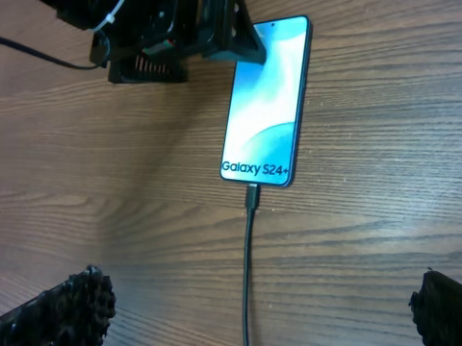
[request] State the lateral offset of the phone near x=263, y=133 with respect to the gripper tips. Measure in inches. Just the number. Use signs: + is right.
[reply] -0.3
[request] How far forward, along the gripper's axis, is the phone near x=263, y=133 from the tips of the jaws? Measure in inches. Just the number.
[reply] 8.1
